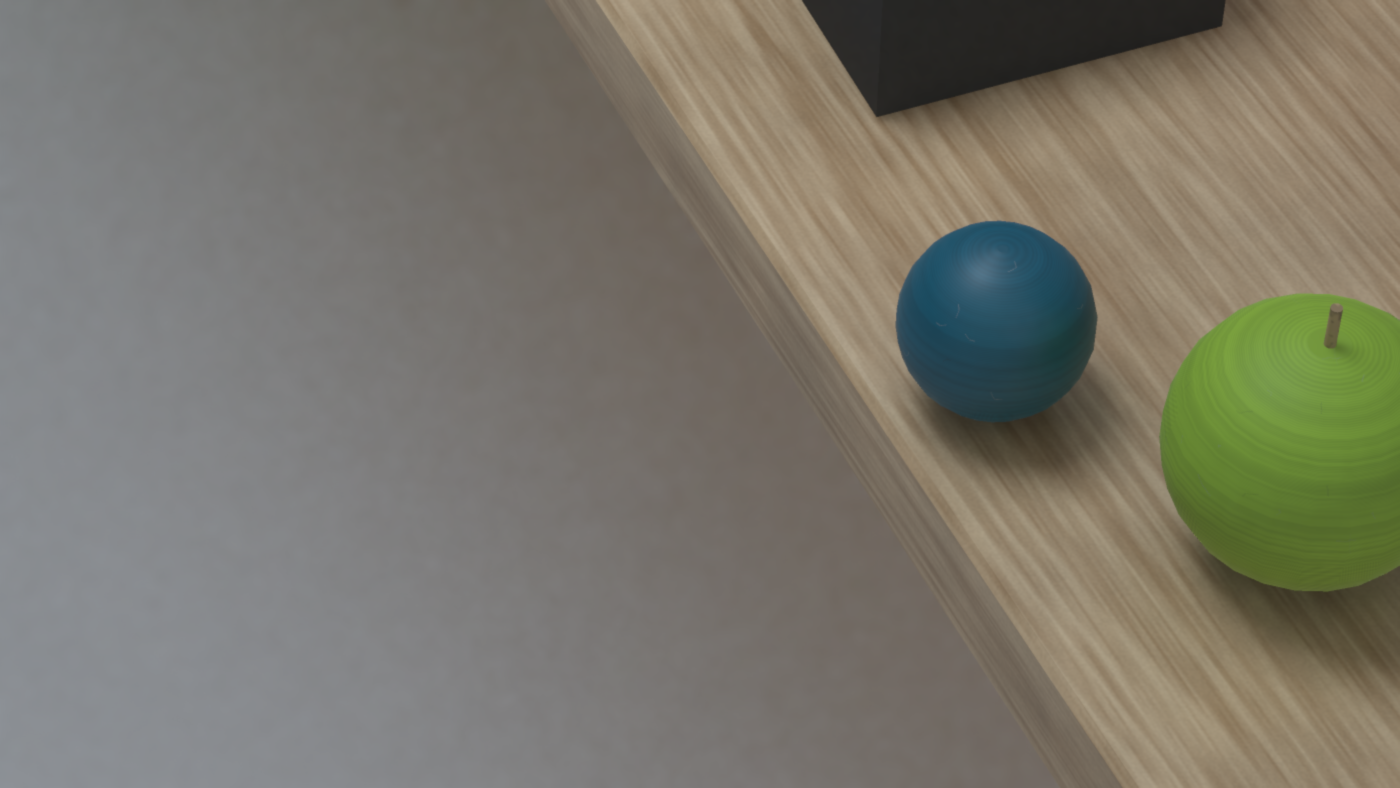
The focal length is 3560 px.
I'd like to know the distance between the ball located at [996, 321] and the spot at pixel [170, 412]. Measure in m.
Answer: Approx. 0.93 m.
What is the true 3D distance from the spot at pixel [311, 273] to the spot at pixel [614, 716]? Measure in m.
Answer: Approx. 0.30 m.
Can you tell how far the ball located at [996, 321] is from the camera? Measure in m.
Answer: Approx. 0.74 m.
Camera-to-spot at pixel [580, 166] range? Measure in m.
Answer: Approx. 1.73 m.
Can you tell how far the spot at pixel [833, 460] is from the camera? Measure in m.
Answer: Approx. 1.60 m.
